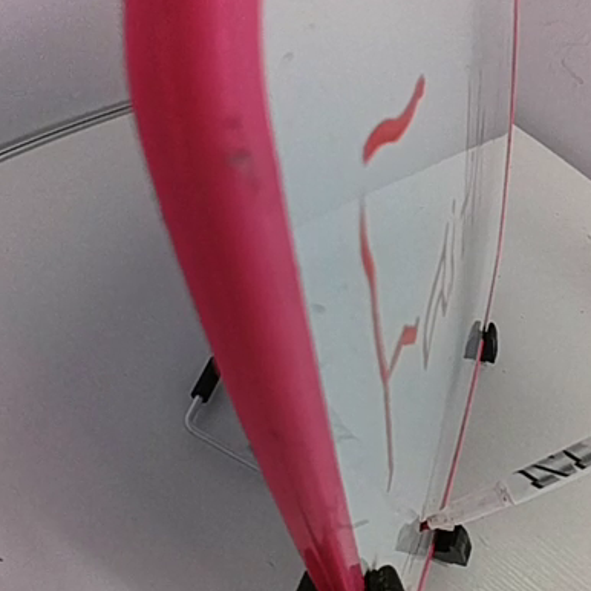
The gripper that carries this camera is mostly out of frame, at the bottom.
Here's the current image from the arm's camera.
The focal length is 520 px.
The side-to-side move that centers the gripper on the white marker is 0.060 m right.
